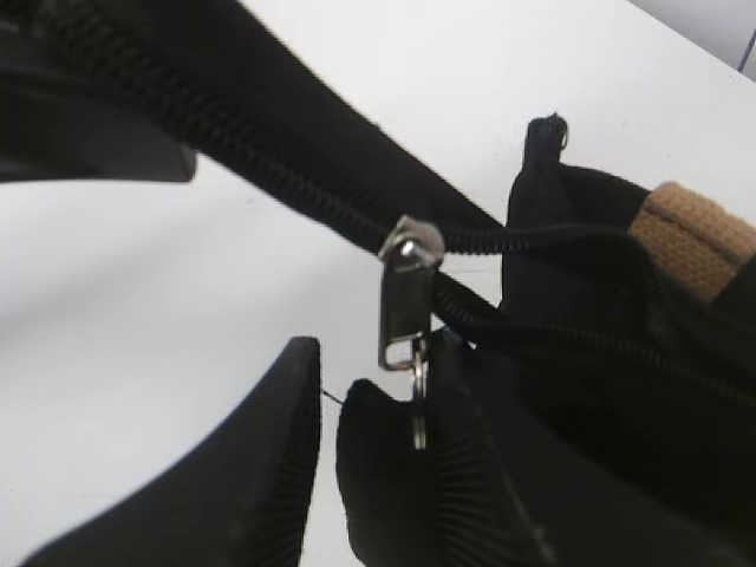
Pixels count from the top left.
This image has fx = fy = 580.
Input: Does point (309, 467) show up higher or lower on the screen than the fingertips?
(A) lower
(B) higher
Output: A
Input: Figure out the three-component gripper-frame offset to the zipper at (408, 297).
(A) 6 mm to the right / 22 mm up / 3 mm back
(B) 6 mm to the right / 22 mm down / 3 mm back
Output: A
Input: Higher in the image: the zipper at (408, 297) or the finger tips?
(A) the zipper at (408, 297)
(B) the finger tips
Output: A
